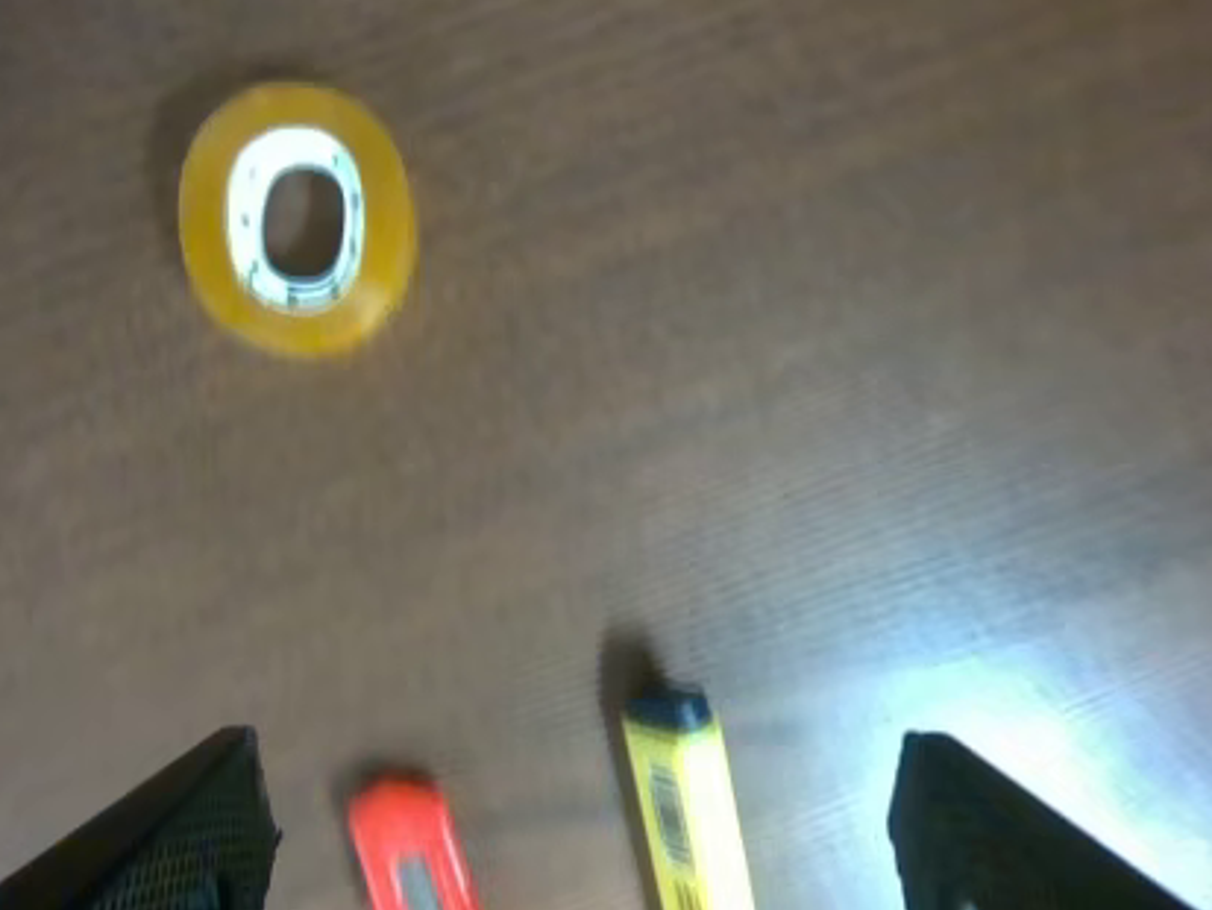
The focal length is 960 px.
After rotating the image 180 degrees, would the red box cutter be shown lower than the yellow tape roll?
no
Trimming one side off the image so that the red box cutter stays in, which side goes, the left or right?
right
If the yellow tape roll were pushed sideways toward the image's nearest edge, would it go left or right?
left
